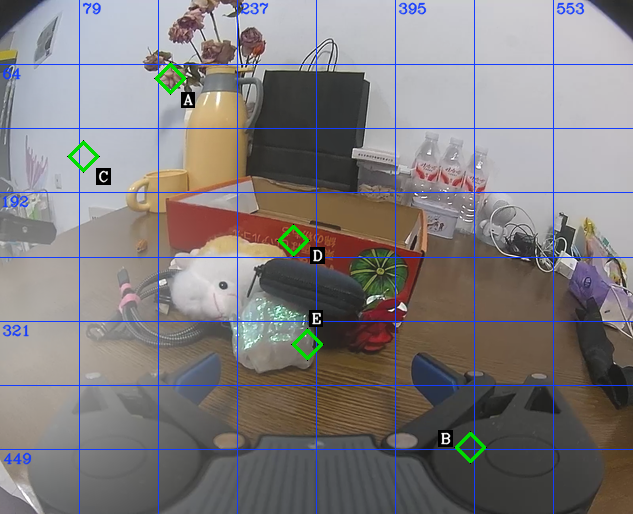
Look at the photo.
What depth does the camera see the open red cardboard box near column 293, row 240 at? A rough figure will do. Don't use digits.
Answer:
Three hundred eight millimetres
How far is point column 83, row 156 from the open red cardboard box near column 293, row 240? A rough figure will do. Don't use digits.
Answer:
One thousand three hundred seventy millimetres
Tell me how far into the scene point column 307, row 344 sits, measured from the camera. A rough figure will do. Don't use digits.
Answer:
One hundred ninety-seven millimetres
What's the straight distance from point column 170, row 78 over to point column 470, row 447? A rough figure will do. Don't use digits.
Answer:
Seven hundred eighty-five millimetres
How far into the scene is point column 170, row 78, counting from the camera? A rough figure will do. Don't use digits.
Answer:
Five hundred millimetres
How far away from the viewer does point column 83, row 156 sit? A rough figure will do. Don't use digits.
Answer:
Nine hundred fifty-three millimetres
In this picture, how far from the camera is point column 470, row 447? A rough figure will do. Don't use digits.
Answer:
Forty-nine millimetres
